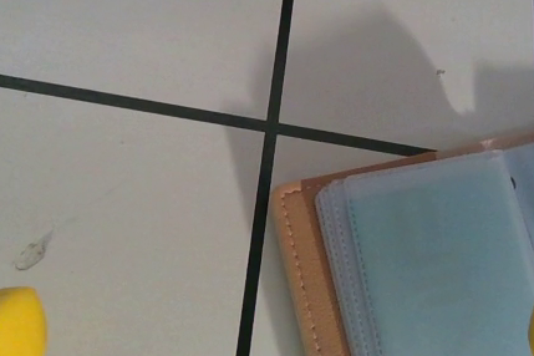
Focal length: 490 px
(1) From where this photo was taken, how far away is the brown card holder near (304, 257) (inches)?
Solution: 6
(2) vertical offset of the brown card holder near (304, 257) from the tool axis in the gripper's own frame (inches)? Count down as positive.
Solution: 1
